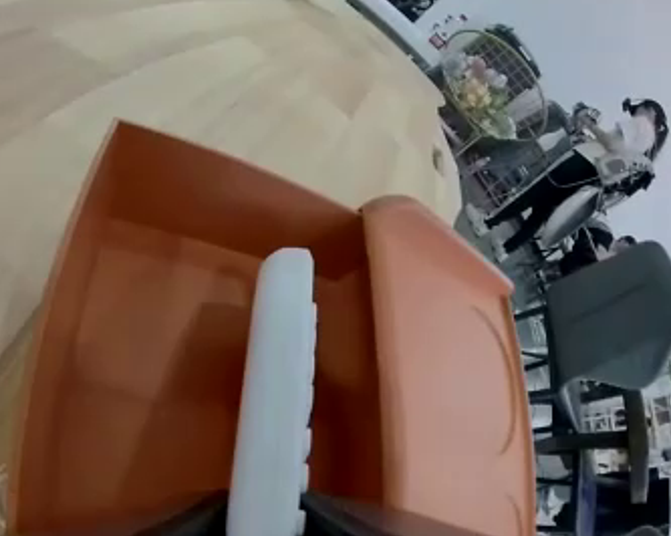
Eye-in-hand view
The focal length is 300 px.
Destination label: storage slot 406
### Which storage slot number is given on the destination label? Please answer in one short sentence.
The destination label gives storage slot 406.

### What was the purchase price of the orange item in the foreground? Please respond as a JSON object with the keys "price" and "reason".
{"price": null, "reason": "The price cannot be determined from the photo."}

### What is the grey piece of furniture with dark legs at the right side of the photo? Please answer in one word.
Chair

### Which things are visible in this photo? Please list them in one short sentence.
The photo shows an open orange box, a long white object with buttons along its side, a wooden table, a grey chair, flowers and a person in the background.

### Estimate the distance from the camera to the container at (x=156, y=353). Report lengths in metres.
0.109 m.

### Could you check which is nearer to the camera, point (x=238, y=279) or the long white remote control at (x=264, y=490)?
The long white remote control at (x=264, y=490).

